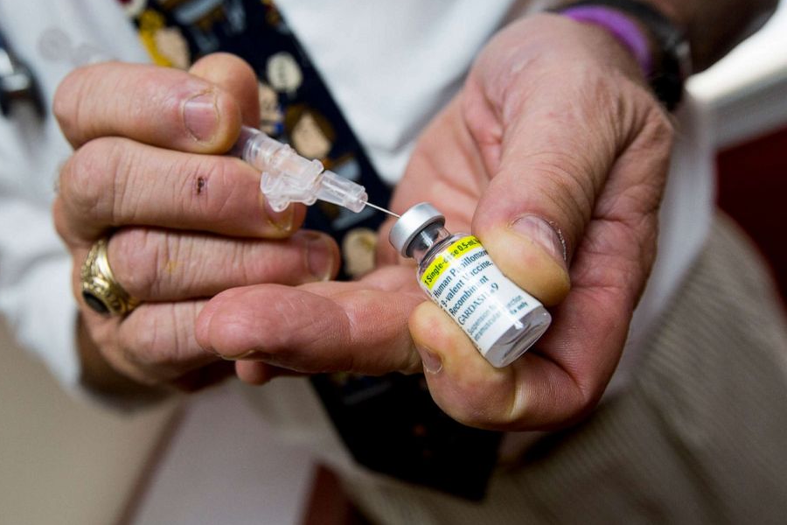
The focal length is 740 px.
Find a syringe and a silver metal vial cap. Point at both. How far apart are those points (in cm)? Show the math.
Syringe: pixel (296, 176), depth ≈ 19.0 cm
Silver metal vial cap: pixel (413, 225), depth ≈ 17.4 cm
Gap in the image plane ≈ 3.1 cm
Depth gap = 19.0 - 17.4 = 1.6 cm
Straight-line distance = √(gap in the image plane² + depth gap²) = √(3.1² + 1.6²) = 3.5 cm
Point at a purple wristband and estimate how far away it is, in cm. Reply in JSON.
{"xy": [616, 30], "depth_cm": 22.7}
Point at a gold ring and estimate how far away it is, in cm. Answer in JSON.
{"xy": [103, 284], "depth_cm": 20.3}
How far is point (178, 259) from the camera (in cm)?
19.6
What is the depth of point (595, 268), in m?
0.181
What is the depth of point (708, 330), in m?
0.284
